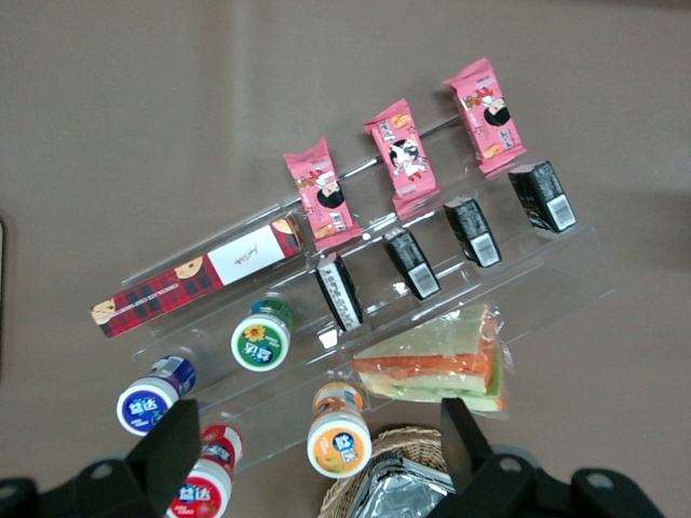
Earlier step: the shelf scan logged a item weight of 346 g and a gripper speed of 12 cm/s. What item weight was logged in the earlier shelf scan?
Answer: The logged item weight was 346 g.
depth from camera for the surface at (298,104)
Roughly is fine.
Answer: The depth is 54 cm.
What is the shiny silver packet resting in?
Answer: a woven basket
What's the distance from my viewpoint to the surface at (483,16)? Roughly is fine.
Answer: Somewhere near 53 cm.
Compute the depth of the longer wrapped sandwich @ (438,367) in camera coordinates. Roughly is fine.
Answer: The camera is 35 cm from the longer wrapped sandwich @ (438,367).
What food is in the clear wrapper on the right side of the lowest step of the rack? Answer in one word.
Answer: sandwich
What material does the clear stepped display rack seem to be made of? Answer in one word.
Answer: plastic
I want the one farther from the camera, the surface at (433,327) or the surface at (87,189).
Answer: I think the surface at (87,189).
